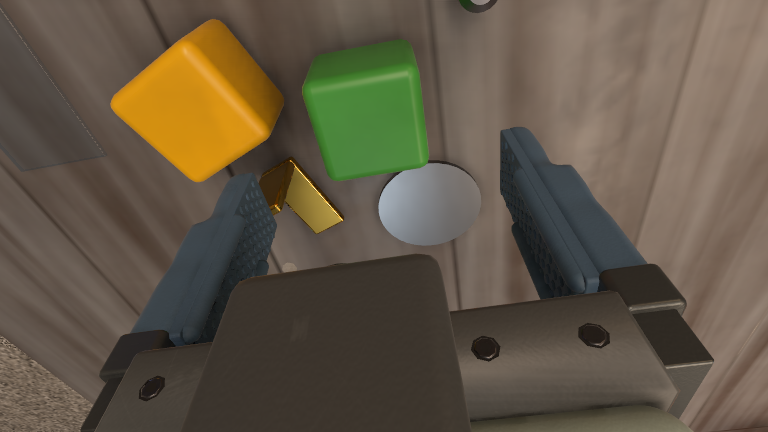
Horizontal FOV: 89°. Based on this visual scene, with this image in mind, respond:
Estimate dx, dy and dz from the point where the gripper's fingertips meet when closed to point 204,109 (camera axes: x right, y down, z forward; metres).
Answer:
(-0.081, -0.035, 0.022)

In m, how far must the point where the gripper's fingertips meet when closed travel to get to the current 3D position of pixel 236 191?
0.054

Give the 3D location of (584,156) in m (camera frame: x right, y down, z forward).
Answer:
(0.132, -0.039, 0.257)

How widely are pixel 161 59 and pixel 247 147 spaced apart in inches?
1.98

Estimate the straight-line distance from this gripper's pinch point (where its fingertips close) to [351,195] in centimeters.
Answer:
11.7

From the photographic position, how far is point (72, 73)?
0.217m

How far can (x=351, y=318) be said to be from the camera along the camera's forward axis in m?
0.049

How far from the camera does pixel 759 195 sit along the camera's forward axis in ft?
0.920

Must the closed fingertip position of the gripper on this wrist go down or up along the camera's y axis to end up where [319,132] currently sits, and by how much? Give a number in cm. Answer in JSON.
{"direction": "up", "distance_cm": 2.6}

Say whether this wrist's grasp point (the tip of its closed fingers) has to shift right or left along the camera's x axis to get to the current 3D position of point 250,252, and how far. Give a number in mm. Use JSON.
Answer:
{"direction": "left", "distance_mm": 45}

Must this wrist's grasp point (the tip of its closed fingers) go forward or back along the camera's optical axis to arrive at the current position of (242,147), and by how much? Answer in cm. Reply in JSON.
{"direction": "forward", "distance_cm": 3.5}

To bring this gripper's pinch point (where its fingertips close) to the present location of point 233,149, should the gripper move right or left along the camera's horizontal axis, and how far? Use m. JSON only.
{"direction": "left", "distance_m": 0.072}

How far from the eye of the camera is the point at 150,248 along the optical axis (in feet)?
0.981

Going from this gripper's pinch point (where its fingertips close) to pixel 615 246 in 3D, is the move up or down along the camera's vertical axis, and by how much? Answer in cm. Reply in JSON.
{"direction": "down", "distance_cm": 2.1}

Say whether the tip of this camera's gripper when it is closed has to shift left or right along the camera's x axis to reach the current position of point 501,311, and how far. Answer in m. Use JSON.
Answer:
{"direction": "right", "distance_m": 0.023}

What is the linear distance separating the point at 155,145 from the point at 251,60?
6.5 centimetres

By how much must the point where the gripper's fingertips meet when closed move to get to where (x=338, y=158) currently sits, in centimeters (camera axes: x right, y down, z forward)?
(-2.1, -1.5, 4.0)

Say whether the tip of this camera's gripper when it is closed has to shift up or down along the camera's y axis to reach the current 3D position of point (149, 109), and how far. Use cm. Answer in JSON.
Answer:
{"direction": "up", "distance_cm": 3.5}

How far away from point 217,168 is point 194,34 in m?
0.062

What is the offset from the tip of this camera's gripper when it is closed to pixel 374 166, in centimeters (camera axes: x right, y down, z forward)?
(-0.3, -1.1, 4.3)
